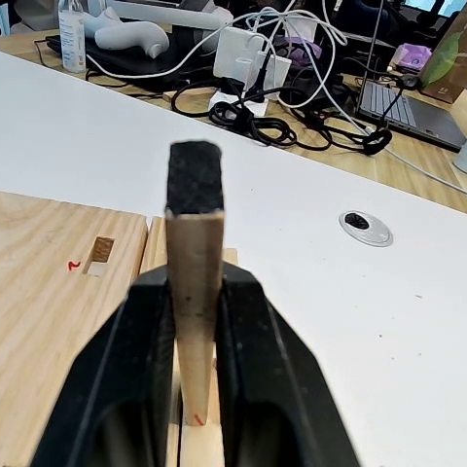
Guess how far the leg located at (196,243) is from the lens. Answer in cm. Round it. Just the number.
7
